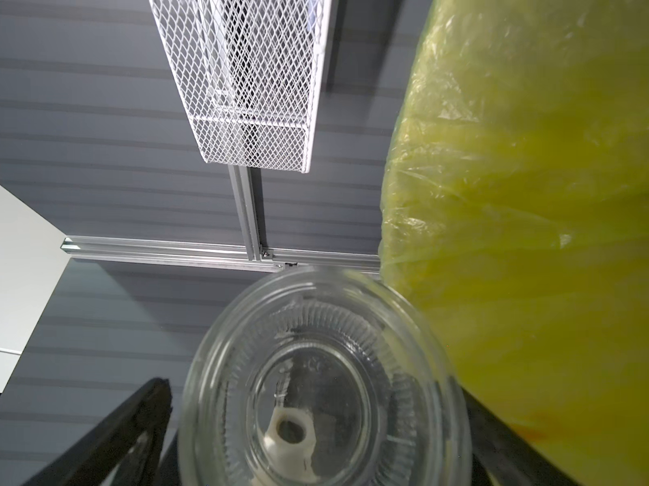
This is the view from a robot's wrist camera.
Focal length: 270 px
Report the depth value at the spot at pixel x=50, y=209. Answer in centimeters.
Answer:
I'd estimate 53.9 cm.
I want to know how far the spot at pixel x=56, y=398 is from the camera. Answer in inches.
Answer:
About 19.8 in.
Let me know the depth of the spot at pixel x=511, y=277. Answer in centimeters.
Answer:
About 18.8 cm.
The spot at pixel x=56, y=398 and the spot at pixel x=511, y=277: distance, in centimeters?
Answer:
Straight line: 77.3 cm.
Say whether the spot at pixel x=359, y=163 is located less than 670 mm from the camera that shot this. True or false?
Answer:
True.
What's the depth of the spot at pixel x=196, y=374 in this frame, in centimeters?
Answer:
The camera is 7.4 cm from the spot at pixel x=196, y=374.
